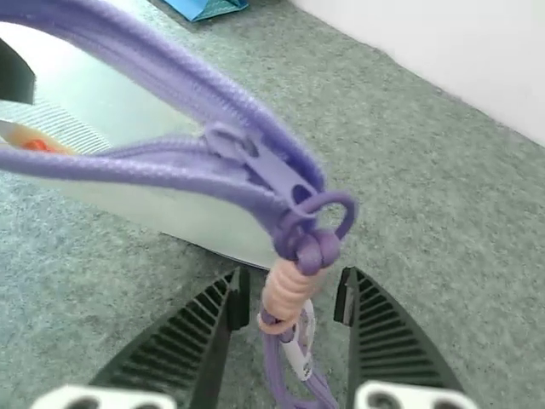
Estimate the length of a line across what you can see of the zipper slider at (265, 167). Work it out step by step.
True size ≈ 3.3 cm
Edges: (208, 125), (306, 198)
Size in pixels = √((306 − 208)² + (198 − 125)²) = 122 px
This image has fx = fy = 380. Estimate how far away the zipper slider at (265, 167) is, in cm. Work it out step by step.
Distance = focal length × true size / size in pixels = 380 × 3.3 / 122 = 10.3 cm
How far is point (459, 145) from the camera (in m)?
0.34
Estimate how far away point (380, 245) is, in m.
0.28
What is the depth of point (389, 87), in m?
0.38
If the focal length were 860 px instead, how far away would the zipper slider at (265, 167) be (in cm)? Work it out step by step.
Distance = focal length × true size / size in pixels = 860 × 3.3 / 122 = 23.3 cm
